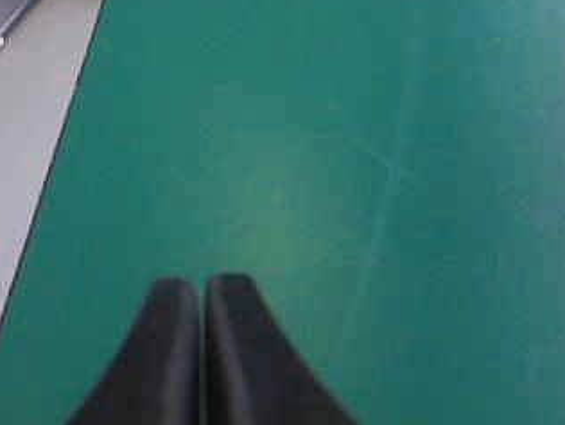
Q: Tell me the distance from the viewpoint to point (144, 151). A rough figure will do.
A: 45 cm.
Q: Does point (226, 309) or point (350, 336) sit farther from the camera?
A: Point (350, 336).
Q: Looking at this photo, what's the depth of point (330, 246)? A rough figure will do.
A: 39 cm.
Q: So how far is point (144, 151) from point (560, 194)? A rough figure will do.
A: 20 cm.
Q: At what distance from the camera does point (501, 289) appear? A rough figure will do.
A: 36 cm.
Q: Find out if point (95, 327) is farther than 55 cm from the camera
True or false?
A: False.
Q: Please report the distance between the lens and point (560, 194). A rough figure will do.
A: 37 cm.
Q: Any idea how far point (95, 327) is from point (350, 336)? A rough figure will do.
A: 12 cm.
